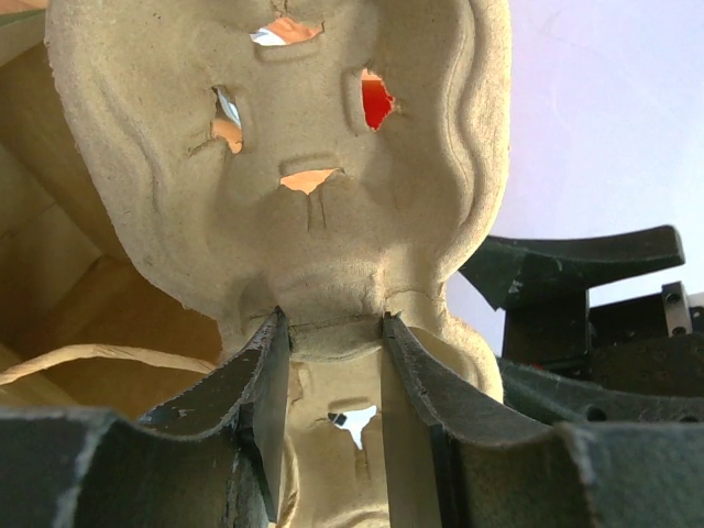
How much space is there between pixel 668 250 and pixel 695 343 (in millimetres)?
48

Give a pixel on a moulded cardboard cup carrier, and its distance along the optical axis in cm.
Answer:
(283, 165), 14.2 cm

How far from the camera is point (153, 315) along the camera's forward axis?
368 mm

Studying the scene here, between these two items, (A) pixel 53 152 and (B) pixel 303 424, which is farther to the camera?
(A) pixel 53 152

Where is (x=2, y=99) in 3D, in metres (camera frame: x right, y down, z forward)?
(-0.238, -0.112, 0.315)

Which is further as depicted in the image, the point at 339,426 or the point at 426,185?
the point at 339,426

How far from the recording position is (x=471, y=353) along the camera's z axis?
0.508ft

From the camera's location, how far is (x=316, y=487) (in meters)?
0.173

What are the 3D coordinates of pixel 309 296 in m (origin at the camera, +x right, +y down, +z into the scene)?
(-0.013, 0.009, 0.138)

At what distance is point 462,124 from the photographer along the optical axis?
0.384ft

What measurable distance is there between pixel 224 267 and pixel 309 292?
26 millimetres

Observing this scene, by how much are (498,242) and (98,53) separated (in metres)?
0.204

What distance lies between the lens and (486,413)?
0.253 ft

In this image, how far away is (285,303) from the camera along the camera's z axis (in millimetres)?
139

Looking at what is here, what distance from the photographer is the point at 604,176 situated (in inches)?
28.05

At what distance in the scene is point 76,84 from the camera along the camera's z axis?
0.098m

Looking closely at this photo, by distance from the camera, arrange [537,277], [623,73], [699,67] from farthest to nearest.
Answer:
[623,73], [699,67], [537,277]

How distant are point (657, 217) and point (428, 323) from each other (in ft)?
2.209
